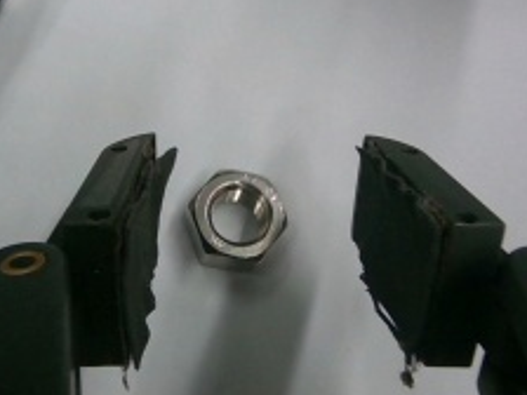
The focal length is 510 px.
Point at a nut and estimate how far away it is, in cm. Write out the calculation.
Pixel: (234, 189)
Endpoints: (237, 172), (237, 269)
Size in pixels = 269 - 172 = 97 px
Actual size ≈ 2.2 cm
Distance from the camera = focal length · actual size / size in pixels = 510 · 2.2 / 97 = 11.6 cm
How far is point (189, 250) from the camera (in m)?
0.122
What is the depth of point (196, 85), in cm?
14.0
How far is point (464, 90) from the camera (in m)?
0.149
